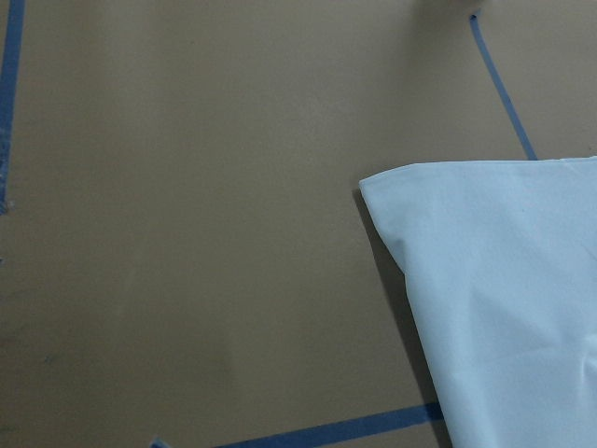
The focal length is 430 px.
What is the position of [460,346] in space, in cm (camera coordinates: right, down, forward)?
(10.2, 7.6, 27.4)

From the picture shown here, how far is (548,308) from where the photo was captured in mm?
304

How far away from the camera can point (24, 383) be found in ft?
0.691

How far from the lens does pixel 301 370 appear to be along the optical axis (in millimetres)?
246

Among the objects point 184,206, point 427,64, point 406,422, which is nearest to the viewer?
point 406,422

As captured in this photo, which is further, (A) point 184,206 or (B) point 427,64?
(B) point 427,64

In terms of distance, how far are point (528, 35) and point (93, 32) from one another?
1.361 ft

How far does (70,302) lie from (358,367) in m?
0.165

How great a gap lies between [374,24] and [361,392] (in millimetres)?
316

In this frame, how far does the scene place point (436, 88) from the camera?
37.9cm

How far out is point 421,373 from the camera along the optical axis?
26.4cm

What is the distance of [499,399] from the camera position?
10.49 inches

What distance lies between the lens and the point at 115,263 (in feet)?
0.808

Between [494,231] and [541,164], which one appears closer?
[494,231]

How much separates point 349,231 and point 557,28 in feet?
1.230

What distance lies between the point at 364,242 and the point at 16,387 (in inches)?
8.32

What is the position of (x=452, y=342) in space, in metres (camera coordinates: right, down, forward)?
(0.097, 0.073, 0.275)

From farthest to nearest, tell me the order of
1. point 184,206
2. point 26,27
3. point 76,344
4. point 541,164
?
point 541,164, point 26,27, point 184,206, point 76,344

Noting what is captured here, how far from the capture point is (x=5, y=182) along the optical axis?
0.251 m

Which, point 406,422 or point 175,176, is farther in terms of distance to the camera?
point 175,176

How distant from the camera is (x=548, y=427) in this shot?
10.51 inches

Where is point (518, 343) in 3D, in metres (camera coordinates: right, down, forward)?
(0.145, 0.078, 0.286)

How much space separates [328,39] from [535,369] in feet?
0.974
